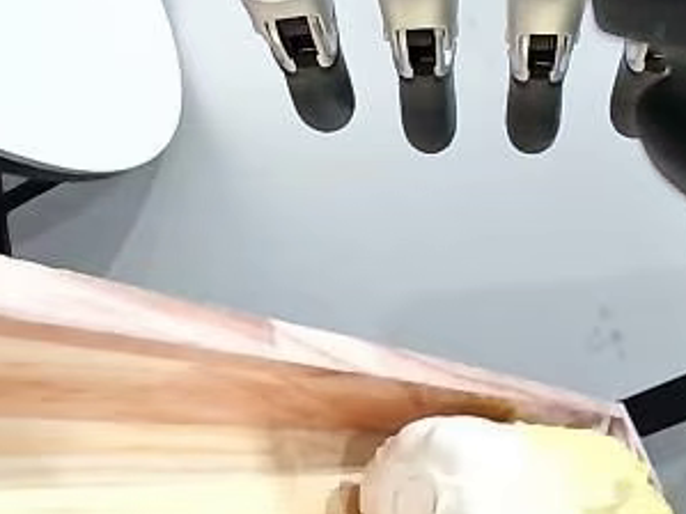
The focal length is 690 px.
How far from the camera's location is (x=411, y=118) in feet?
0.608

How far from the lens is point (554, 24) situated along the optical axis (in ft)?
0.481

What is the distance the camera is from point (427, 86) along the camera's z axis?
0.174 meters

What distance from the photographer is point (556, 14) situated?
14.3 centimetres

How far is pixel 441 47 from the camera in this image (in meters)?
0.161
